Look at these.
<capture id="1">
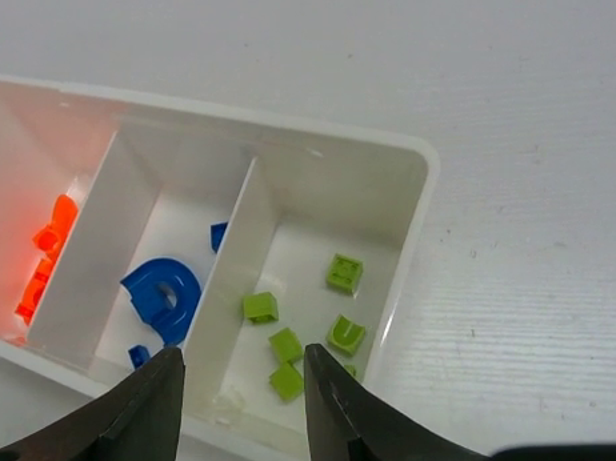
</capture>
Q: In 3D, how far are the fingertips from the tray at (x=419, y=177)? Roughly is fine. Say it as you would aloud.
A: twelve centimetres
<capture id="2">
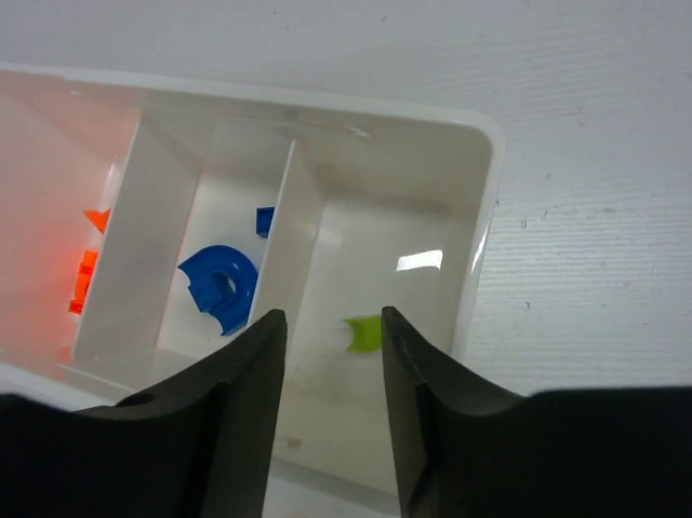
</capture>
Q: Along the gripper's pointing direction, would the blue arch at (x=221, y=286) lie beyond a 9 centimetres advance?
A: no
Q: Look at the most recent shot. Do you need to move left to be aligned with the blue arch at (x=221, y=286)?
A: yes
